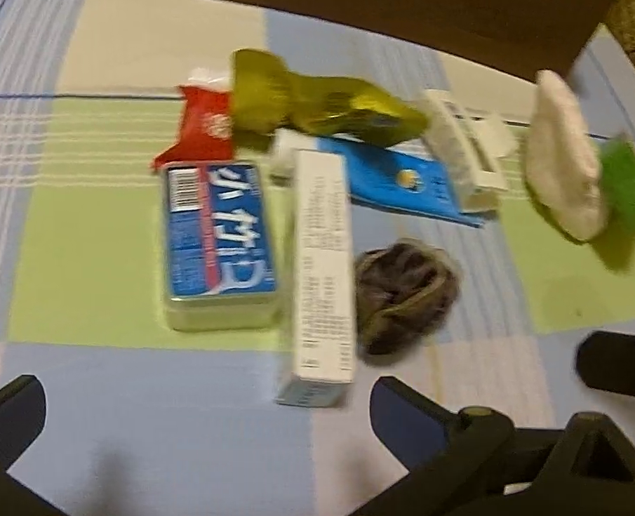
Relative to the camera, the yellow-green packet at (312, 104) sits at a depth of 27.8cm.
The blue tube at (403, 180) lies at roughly 32.6cm from the camera.
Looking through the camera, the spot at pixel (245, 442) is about 23.6cm away.
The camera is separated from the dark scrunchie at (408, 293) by 25.0cm.
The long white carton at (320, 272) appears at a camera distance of 24.6cm.
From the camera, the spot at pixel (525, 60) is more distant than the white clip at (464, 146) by 11.7cm.
